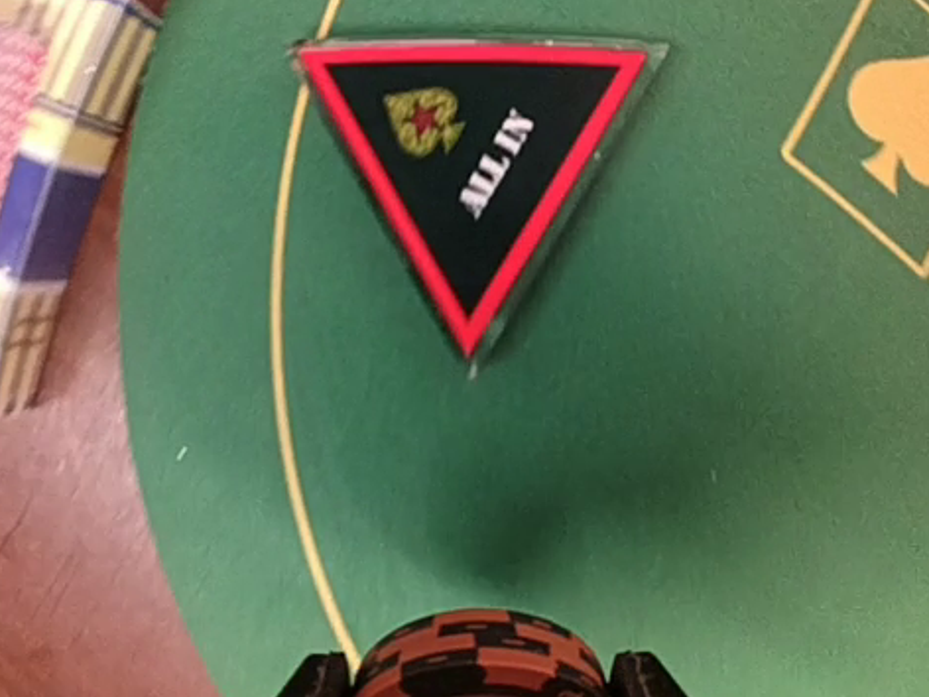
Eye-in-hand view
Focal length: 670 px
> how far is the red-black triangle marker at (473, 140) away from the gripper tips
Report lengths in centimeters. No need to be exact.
The red-black triangle marker sits 9cm from the gripper's fingertips.
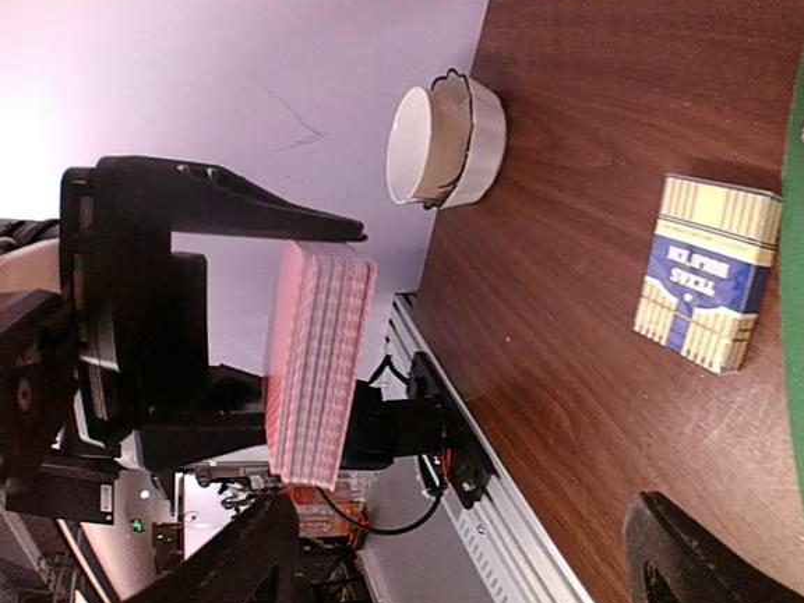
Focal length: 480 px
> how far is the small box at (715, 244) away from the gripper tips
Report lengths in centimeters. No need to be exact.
The small box sits 19cm from the gripper's fingertips.
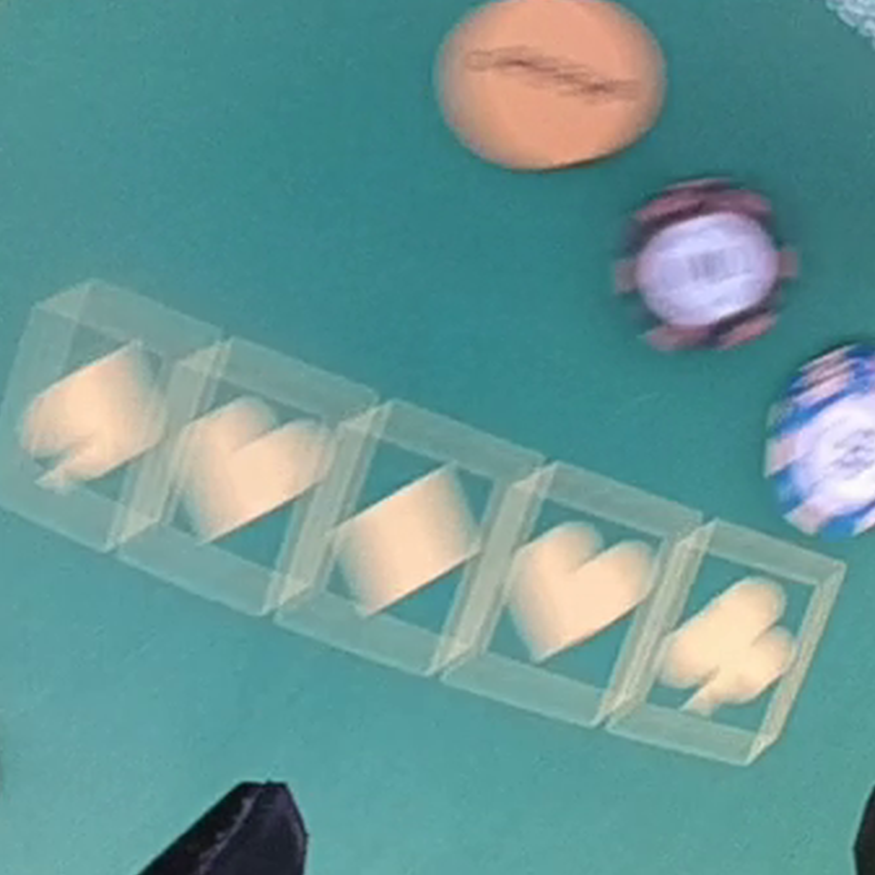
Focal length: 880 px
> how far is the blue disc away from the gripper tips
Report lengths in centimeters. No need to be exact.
The blue disc sits 15cm from the gripper's fingertips.
